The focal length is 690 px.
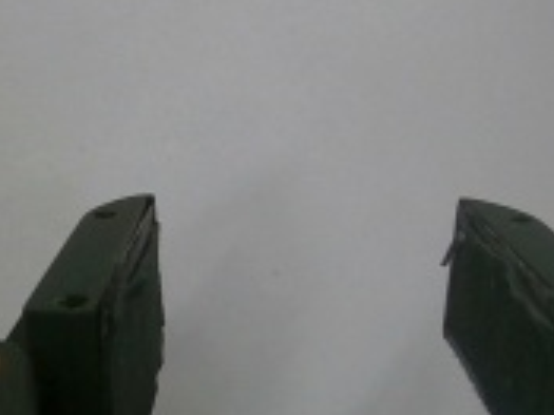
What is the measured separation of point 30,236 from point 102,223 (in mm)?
49

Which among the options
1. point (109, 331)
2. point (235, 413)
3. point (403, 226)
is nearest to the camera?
point (109, 331)

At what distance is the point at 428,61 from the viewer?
0.18 metres

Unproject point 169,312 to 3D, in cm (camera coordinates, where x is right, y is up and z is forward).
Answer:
(-2.2, -2.1, 13.9)

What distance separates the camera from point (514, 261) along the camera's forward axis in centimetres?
9.1

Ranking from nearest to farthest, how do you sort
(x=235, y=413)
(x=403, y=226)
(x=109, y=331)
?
1. (x=109, y=331)
2. (x=235, y=413)
3. (x=403, y=226)

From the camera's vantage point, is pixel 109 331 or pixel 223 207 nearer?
pixel 109 331

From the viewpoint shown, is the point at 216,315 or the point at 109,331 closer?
the point at 109,331

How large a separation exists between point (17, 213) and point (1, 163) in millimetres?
12

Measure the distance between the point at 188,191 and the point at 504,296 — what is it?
0.08 meters

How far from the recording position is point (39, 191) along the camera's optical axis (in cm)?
14.2

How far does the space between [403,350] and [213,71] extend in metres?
0.08

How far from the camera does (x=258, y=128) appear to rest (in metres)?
0.16

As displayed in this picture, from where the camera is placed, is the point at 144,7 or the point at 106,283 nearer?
the point at 106,283

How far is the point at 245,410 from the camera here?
0.14 meters

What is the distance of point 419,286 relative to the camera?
155 mm

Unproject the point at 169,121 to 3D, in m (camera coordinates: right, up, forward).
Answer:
(-0.024, 0.019, 0.156)

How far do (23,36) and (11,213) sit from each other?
43 millimetres

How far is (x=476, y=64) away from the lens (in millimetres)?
184

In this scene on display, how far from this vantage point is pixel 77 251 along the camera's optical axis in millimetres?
89

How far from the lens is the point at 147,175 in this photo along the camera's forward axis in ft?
0.49

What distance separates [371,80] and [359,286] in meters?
0.05

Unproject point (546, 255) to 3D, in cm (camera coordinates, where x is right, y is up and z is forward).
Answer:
(3.5, -0.6, 9.0)
